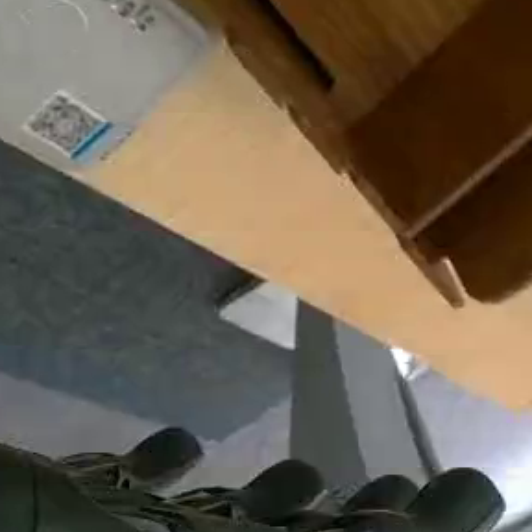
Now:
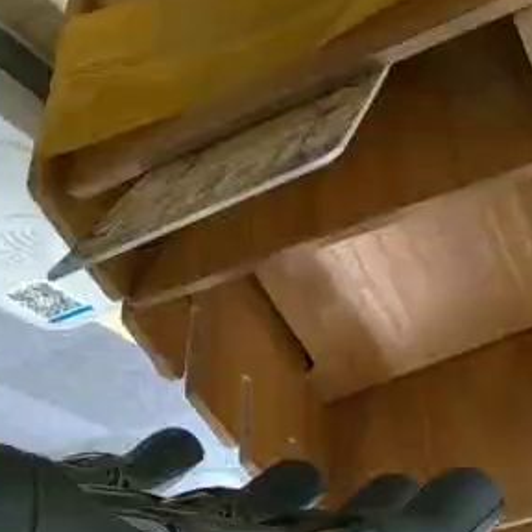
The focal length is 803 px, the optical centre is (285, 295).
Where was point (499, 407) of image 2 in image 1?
[514, 37]
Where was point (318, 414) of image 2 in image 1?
[349, 129]
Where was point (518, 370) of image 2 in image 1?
[520, 3]
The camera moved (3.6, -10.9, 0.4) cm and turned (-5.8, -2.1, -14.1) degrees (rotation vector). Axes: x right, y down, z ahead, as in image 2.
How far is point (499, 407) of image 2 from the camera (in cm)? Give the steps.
Same point in image 1: (514, 37)
Lens distortion: small
With the camera's turn undone = (514, 37) rotated by (5.8, 2.1, 14.1) degrees = (624, 12)
Disparity in y = 12 - 407 = -395 px
Pixels from centre = 12 - 295 = -283 px
Depth = (focal length * move down - pixels from centre * move ahead) / disparity = (803 * (-10.9) - (-283) * 0.4) / (-395) = (-8752.7 - (-113.2)) / (-395) = -8639.5 / (-395) = 21.9 cm
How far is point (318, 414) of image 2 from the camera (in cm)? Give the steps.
Same point in image 1: (349, 129)
Lens distortion: small
With the camera's turn undone = (349, 129) rotated by (5.8, 2.1, 14.1) degrees = (430, 67)
Disparity in y = 67 - 414 = -347 px
Pixels from centre = 67 - 295 = -228 px
Depth = (focal length * move down - pixels from centre * move ahead) / disparity = (803 * (-10.9) - (-228) * 0.4) / (-347) = (-8752.7 - (-91.2)) / (-347) = -8661.5 / (-347) = 25.0 cm
